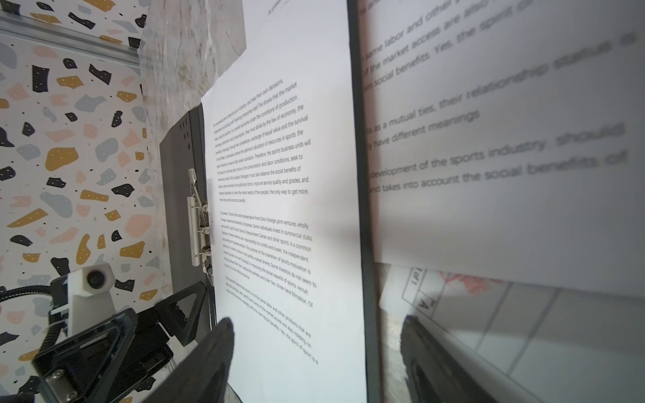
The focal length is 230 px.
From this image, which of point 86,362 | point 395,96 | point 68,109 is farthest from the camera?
point 68,109

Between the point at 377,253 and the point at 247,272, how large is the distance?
0.455ft

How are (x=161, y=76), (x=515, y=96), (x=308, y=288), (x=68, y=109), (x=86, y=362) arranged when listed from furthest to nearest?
(x=68, y=109) → (x=161, y=76) → (x=86, y=362) → (x=308, y=288) → (x=515, y=96)

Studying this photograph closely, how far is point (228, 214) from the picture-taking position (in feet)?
0.733

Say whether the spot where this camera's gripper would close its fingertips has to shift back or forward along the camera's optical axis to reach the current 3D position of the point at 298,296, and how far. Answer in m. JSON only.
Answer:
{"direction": "forward", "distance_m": 0.055}

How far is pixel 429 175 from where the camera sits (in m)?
0.086

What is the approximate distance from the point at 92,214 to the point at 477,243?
772mm

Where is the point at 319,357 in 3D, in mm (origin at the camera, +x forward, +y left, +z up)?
(138, -1, -91)

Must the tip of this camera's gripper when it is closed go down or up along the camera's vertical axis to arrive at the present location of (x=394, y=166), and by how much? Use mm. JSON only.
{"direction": "up", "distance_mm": 64}

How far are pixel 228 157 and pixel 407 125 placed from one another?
172 millimetres

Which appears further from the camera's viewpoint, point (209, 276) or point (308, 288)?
point (209, 276)

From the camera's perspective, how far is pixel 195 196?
249 millimetres

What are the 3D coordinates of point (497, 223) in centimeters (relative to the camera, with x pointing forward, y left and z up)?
(7.3, -5.8, -0.7)

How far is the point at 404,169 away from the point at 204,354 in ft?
0.312

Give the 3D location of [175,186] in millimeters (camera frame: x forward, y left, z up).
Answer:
(359, 226, 19)

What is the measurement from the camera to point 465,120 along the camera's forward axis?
0.077 metres

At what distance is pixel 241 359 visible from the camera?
22.8 cm

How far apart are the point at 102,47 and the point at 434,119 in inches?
31.38

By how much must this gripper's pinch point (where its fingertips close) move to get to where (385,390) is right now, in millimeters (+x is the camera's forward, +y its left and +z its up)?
(14, -34, -36)

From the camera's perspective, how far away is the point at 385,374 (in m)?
0.108

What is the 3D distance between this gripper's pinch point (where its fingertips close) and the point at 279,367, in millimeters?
111

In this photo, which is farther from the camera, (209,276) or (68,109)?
(68,109)

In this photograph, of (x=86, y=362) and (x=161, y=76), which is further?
(x=161, y=76)

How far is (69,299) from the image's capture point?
246 millimetres

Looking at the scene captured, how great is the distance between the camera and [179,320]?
29.9cm

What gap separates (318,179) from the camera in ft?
0.417
